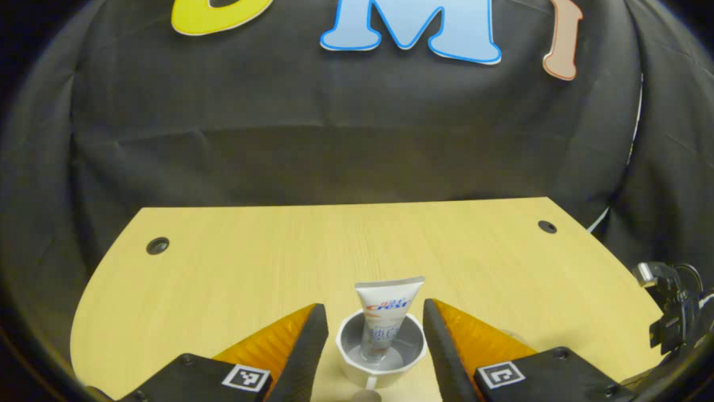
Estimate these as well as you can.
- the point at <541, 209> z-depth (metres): 0.62
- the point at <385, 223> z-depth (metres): 0.54
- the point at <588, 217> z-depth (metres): 0.71
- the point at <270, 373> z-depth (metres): 0.07
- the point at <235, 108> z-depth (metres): 0.49
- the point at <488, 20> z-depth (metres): 0.39
